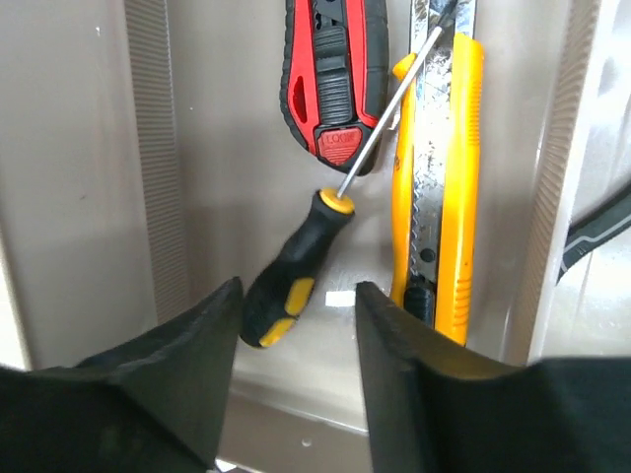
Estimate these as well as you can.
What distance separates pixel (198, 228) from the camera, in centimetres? 18.0 cm
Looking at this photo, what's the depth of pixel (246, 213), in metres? 0.177 m
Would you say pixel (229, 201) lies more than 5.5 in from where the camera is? yes
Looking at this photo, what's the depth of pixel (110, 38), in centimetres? 10.7 cm
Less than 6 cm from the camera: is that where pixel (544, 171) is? no
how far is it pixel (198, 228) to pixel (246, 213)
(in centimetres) 2.4 cm
